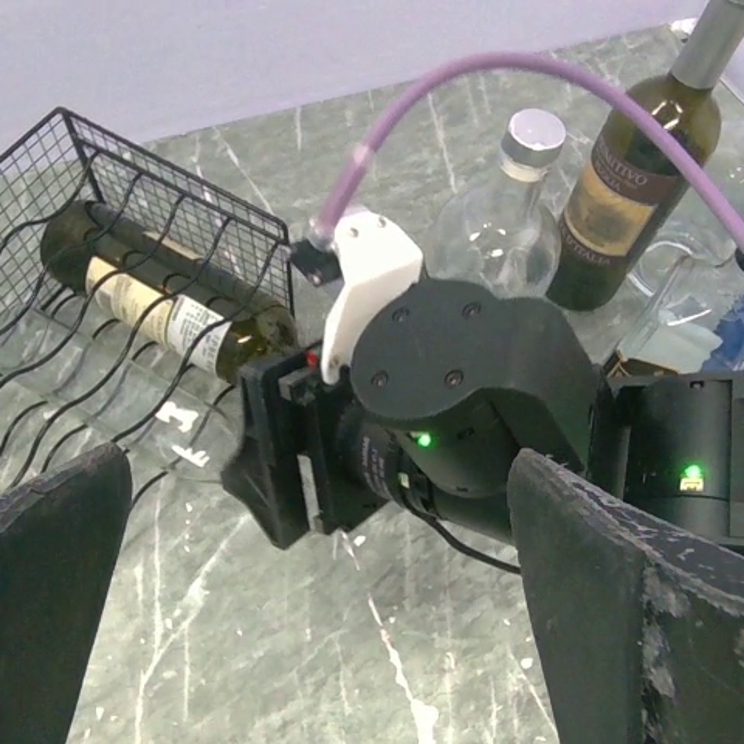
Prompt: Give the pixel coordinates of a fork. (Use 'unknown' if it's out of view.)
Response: unknown

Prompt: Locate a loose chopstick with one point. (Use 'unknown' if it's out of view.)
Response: unknown

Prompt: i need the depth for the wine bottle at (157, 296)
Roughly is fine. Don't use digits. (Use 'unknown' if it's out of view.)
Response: Forty-nine centimetres

